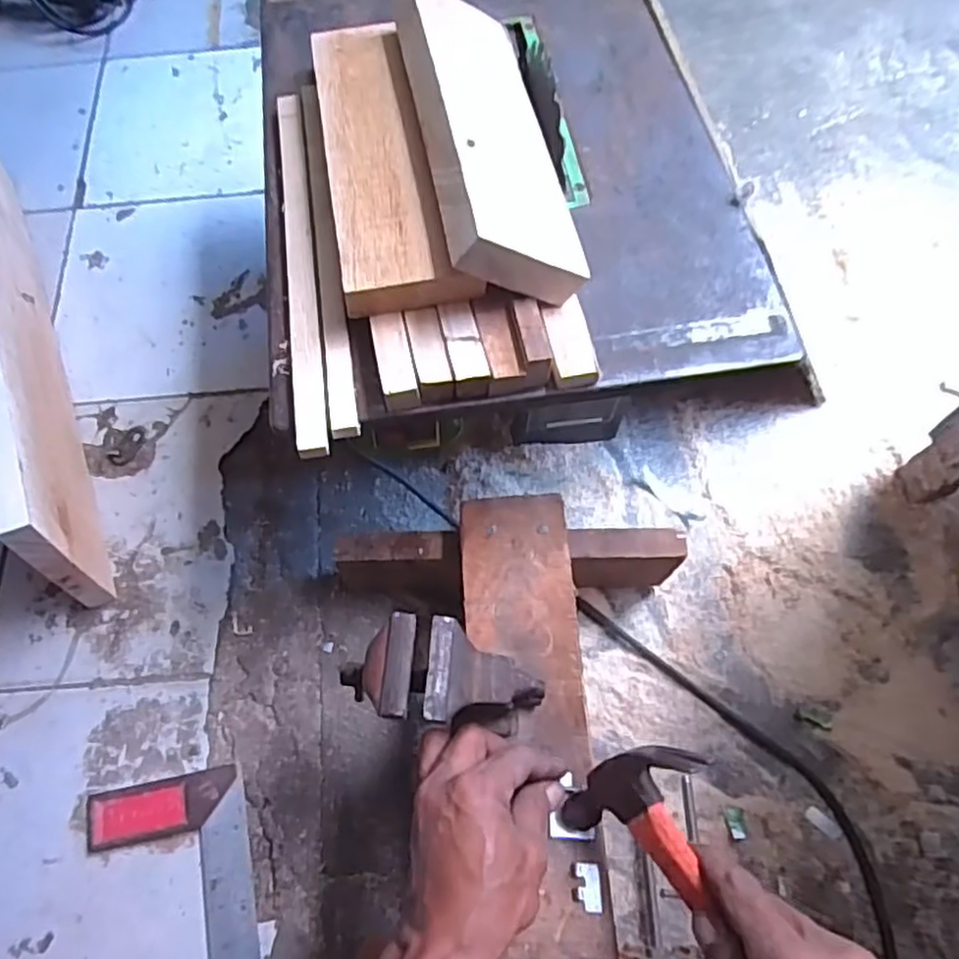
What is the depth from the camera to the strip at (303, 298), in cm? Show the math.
Edges: (290, 95), (312, 458)
True size across the line of sight: about 25.3 cm
Size in the image = sqrt((312 - 290)^2 + (458 - 95)^2) = 364 px
Focal length: about 690 px
Depth = focal length * true size / size in the image = 690 * 25.3 / 364 = 48.0 cm
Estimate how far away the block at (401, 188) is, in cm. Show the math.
Edges: (369, 25), (418, 307)
True size across the line of sight: about 19.7 cm
Size in the image = sqrt((418 - 369)^2 + (307 - 25)^2) = 286 px
Depth = focal length * true size / size in the image = 690 * 19.7 / 286 = 47.5 cm
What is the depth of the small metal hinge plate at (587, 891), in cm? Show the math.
Edges: (585, 862), (589, 914)
True size across the line of sight: about 3.2 cm
Size in the image = sqrt((589 - 585)^2 + (914 - 862)^2) = 52 px
Depth = focal length * true size / size in the image = 690 * 3.2 / 52 = 42.5 cm
